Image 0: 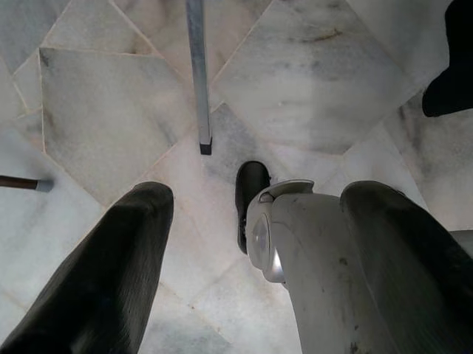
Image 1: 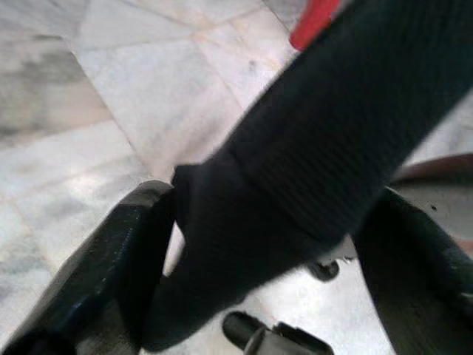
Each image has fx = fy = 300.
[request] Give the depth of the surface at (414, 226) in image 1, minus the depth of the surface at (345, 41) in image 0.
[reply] -525 mm
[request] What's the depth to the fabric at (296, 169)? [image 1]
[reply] 64 mm
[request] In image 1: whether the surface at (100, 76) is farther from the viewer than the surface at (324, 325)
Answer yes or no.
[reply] yes
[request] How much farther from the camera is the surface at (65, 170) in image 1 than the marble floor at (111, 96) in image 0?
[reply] 105 mm
